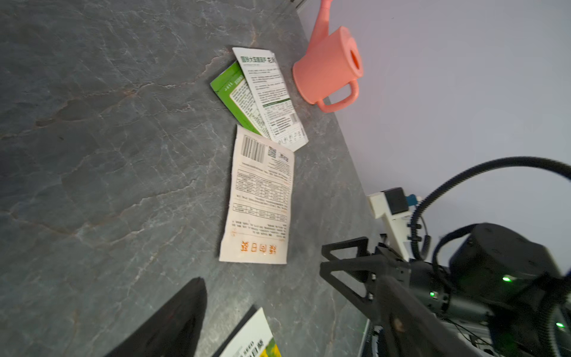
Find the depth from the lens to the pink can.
0.39 metres
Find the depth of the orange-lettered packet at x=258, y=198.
0.29 metres
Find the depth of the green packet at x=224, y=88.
0.28 metres
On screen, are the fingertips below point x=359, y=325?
no
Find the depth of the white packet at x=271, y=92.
0.35 metres
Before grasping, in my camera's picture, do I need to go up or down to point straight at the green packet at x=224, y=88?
up
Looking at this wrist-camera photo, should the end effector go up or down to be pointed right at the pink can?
up
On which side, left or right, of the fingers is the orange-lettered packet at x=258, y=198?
left
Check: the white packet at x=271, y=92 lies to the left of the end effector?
yes
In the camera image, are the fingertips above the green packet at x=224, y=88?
no
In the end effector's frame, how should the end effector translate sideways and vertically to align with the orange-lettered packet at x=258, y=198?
left by 0.04 metres / down by 0.07 metres
